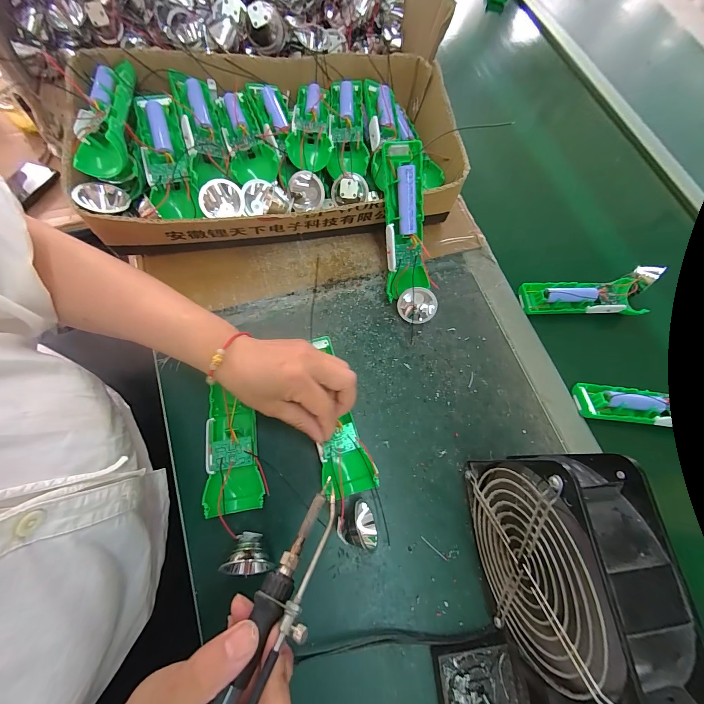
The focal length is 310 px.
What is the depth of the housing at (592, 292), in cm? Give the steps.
Opposite edges: (518, 287), (648, 287)
Physical span ~ 16.4 cm
Span in pixels = 648 - 518 = 130 px
Distance = focal length * physical span / span in pixels = 310 * 16.4 / 130 = 39.1 cm
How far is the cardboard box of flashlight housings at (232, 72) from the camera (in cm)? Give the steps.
Opposite edges: (61, 157), (468, 157)
Physical span ~ 49.8 cm
Span in pixels = 468 - 61 = 407 px
Distance = focal length * physical span / span in pixels = 310 * 49.8 / 407 = 37.9 cm
